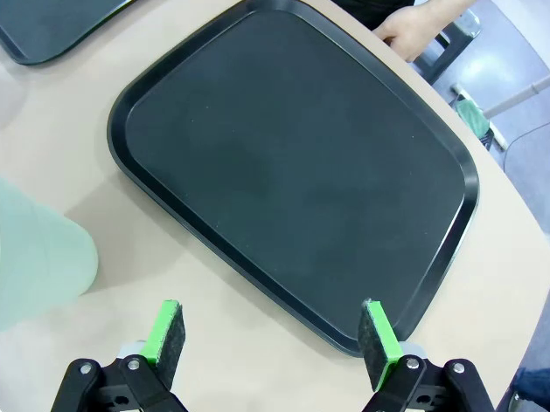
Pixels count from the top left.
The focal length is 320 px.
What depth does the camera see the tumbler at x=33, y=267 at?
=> 11.5 cm.
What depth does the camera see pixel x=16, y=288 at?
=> 9.8 cm.
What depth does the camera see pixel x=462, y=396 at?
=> 6.7 cm.
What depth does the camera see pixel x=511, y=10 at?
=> 180.0 cm.
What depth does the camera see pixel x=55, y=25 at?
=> 25.3 cm.
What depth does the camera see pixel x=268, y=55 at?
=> 29.7 cm.
